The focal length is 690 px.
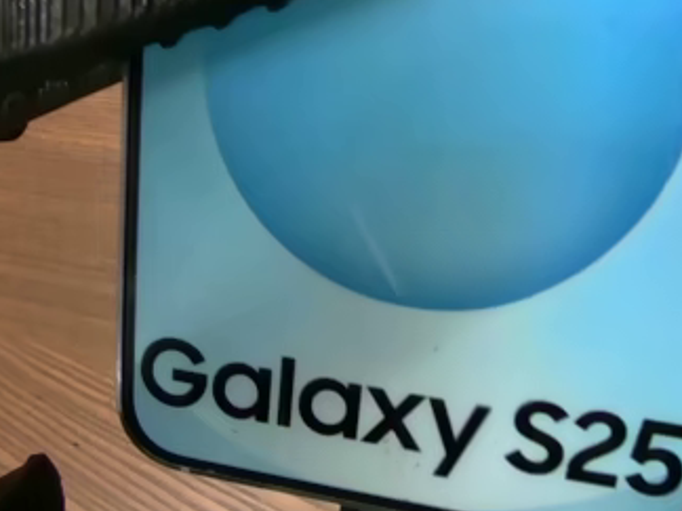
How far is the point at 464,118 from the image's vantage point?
71mm

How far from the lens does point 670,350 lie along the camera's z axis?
0.068m

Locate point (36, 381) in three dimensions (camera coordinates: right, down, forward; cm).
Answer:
(-18.6, 7.8, 43.4)

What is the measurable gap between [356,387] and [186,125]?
0.116 feet

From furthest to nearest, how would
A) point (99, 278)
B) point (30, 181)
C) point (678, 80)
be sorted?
point (30, 181), point (99, 278), point (678, 80)

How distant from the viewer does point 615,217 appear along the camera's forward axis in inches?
2.66

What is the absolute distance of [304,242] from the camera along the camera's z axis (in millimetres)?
76

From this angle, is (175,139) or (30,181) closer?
(175,139)

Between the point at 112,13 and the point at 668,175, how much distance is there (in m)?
0.057

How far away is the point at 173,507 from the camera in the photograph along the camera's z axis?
36.9cm

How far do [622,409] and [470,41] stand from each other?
0.136ft

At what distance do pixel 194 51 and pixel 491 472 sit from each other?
0.057m

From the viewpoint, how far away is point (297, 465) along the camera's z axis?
0.080 m

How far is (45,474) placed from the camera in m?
0.095

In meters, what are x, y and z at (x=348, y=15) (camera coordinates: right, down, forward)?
(0.001, -0.025, 0.072)

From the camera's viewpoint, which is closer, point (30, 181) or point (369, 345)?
point (369, 345)

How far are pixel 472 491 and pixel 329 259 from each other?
30 mm

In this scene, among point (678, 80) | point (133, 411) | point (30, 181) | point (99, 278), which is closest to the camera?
point (678, 80)

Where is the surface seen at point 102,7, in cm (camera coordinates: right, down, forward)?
(-2.3, -2.4, 6.9)

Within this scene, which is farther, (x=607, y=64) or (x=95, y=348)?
(x=95, y=348)

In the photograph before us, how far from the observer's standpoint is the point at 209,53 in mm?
77

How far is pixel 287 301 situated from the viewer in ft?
0.254
